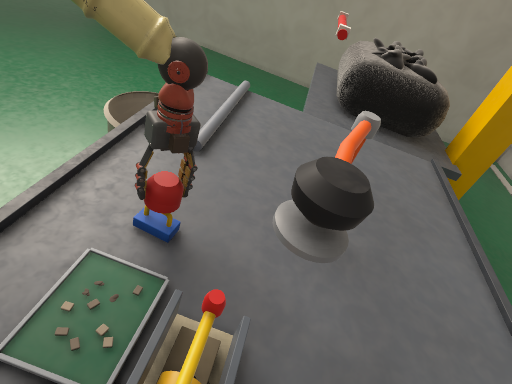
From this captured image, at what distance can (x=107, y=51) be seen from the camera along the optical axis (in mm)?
3588

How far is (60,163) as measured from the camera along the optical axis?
2050 millimetres

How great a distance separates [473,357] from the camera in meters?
0.745

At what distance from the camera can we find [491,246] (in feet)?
9.418

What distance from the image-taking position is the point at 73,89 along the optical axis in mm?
2770

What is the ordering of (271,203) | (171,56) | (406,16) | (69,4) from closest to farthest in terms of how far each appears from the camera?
(171,56)
(271,203)
(406,16)
(69,4)

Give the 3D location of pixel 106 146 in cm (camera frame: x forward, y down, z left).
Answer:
(90.1, -13.0, 42.6)

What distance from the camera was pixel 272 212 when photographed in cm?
92.6

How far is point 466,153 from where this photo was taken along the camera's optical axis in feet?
7.090

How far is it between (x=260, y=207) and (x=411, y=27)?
427.5 cm

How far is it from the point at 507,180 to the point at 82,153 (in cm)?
520.2

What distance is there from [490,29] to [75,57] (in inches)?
189.52

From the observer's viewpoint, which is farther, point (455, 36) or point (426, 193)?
point (455, 36)

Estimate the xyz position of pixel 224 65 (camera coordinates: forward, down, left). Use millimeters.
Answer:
(4401, -1762, 439)

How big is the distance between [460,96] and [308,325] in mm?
4857

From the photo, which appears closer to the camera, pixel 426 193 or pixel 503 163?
pixel 426 193

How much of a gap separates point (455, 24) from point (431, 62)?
0.477 m

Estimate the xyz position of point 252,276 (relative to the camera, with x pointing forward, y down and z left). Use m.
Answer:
(0.731, 0.196, 0.008)

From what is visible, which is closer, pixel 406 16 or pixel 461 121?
pixel 406 16

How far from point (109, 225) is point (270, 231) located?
40.1 centimetres

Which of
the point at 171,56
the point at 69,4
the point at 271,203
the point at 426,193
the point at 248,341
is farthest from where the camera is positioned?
the point at 69,4

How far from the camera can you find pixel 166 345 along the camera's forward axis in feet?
1.804

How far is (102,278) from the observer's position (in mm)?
611
